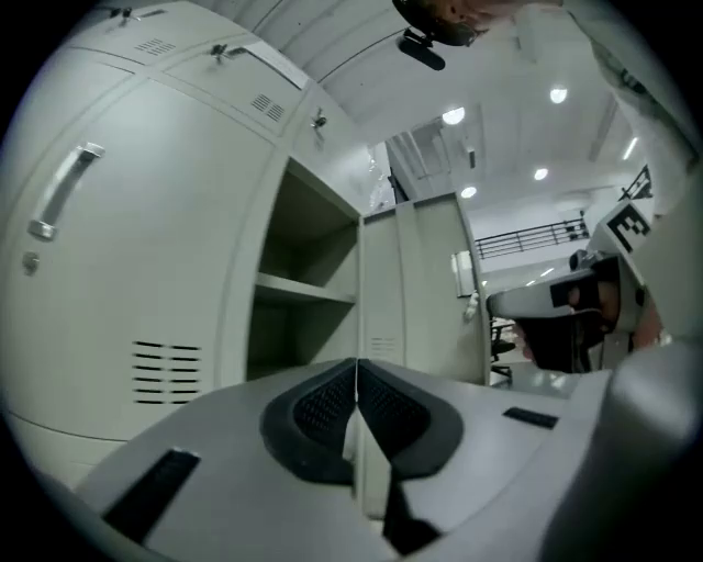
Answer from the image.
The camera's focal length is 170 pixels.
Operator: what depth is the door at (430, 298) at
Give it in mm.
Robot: 312
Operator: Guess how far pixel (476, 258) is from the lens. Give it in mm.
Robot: 273
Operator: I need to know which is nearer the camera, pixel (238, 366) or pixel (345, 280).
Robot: pixel (238, 366)
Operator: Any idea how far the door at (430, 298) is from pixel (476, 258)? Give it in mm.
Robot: 119
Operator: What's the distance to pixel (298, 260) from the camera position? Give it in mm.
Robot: 623
